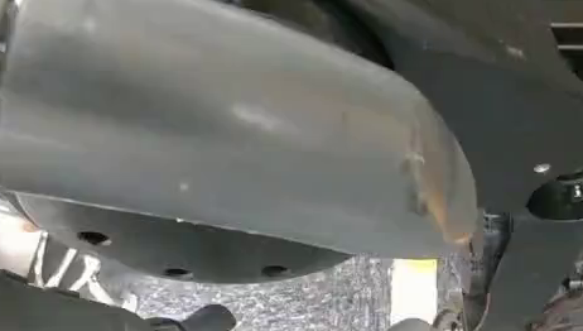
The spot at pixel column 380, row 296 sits 77.9 cm from the camera.
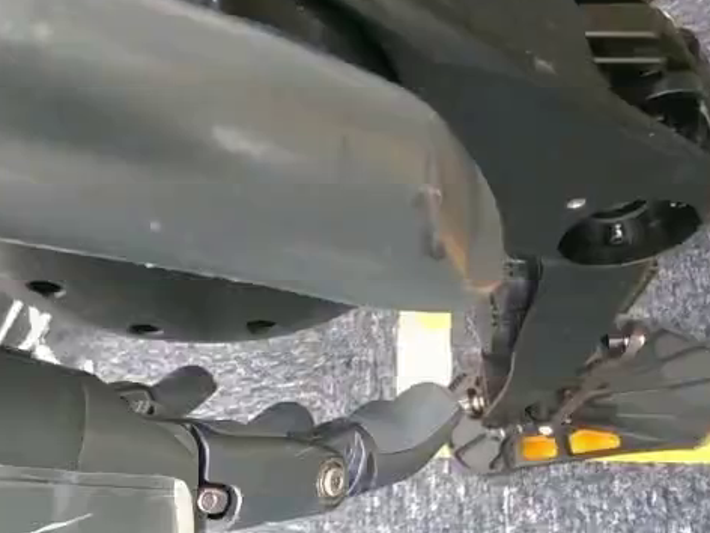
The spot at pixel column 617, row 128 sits 19.8 cm from the camera.
